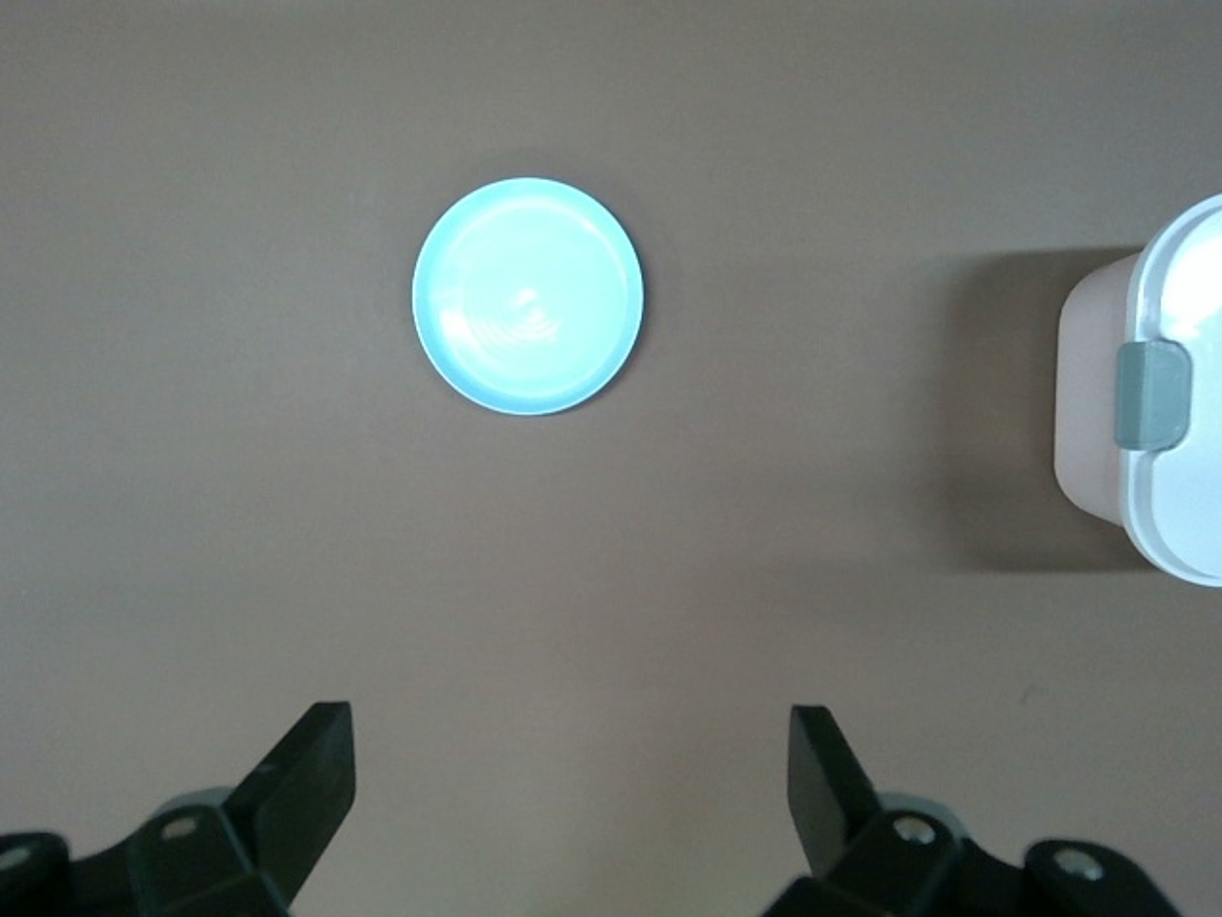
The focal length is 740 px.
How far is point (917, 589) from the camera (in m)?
0.611
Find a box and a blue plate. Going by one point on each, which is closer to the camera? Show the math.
Box: at (1169, 394), depth ≈ 43.3 cm
Blue plate: at (531, 297), depth ≈ 59.9 cm
Comparison: 43.3 < 59.9
Closer to the camera: box
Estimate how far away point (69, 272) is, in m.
0.623
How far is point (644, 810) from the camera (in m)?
0.645
